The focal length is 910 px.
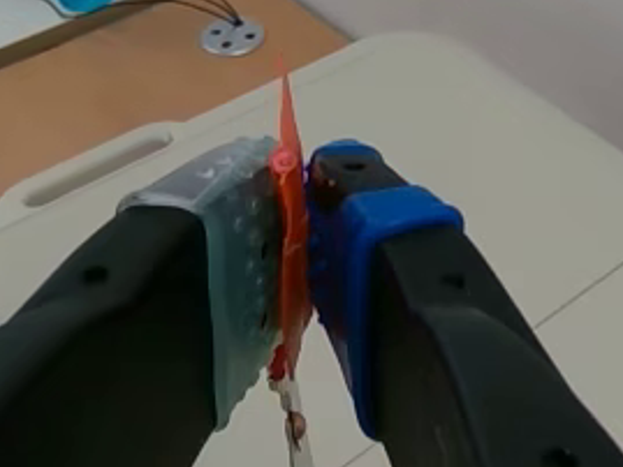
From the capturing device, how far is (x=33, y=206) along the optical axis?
576mm

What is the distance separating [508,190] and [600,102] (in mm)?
256

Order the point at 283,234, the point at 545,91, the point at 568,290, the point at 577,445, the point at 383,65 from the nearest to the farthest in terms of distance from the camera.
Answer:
the point at 577,445
the point at 283,234
the point at 568,290
the point at 383,65
the point at 545,91

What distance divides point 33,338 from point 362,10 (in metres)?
0.954

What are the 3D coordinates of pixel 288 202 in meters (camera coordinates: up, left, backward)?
(0.004, 0.003, -0.123)

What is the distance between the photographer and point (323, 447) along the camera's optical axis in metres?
0.451

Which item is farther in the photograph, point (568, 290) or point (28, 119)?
point (28, 119)

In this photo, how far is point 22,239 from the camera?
55.7 cm

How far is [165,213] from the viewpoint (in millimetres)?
105

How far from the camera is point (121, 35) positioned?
1078 millimetres

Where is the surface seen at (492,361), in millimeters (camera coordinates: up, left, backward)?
(-11, -16, -78)

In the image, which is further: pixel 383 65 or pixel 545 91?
pixel 545 91

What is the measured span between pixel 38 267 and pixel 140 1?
65.3 centimetres

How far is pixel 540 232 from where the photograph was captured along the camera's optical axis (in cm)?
53.3

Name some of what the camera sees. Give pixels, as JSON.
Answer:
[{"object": "thin orange handle", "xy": [286, 125]}]

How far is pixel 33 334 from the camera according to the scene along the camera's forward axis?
0.083 meters

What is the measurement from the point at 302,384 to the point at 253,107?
226 mm

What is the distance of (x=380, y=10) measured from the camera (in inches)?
38.19
